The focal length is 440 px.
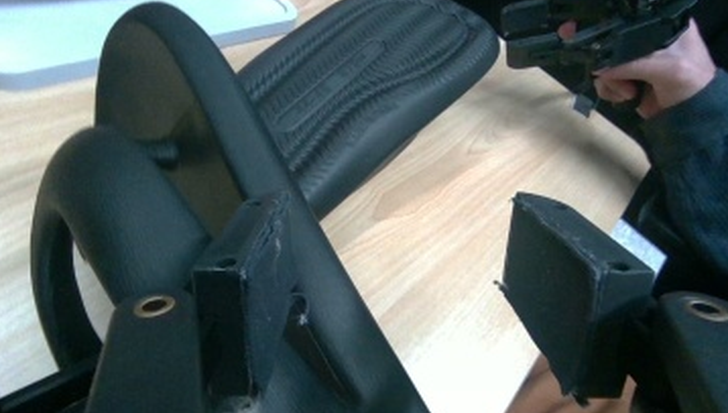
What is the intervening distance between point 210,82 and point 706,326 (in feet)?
0.44

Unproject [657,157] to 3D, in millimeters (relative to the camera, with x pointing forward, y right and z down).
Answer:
(384, 256, -42)

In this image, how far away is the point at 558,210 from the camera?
9.2 cm

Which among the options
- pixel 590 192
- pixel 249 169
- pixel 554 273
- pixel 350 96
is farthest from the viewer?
pixel 590 192

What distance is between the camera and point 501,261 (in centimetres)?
29.6

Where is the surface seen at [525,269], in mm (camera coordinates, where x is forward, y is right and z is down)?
(95, 35, 14)

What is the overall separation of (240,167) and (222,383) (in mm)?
65

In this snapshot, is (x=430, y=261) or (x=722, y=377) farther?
(x=430, y=261)

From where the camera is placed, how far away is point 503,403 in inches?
8.95

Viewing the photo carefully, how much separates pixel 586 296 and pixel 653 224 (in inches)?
15.38

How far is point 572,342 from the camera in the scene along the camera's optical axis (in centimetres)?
7.8

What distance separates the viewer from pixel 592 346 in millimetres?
74

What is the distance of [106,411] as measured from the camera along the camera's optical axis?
0.05 m

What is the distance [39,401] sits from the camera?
63 mm

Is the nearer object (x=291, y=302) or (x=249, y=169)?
(x=291, y=302)

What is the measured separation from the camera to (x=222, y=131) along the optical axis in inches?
5.02

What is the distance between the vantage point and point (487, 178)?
35.2cm

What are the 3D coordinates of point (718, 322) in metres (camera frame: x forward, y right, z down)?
(0.063, 0.051, 0.017)

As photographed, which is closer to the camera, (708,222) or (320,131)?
(320,131)

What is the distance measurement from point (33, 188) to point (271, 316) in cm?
19.5

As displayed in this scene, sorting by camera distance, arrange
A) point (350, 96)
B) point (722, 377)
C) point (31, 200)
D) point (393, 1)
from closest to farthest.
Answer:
point (722, 377) < point (31, 200) < point (350, 96) < point (393, 1)

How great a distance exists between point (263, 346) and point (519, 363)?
0.21 meters

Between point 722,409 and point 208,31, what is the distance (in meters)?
0.36
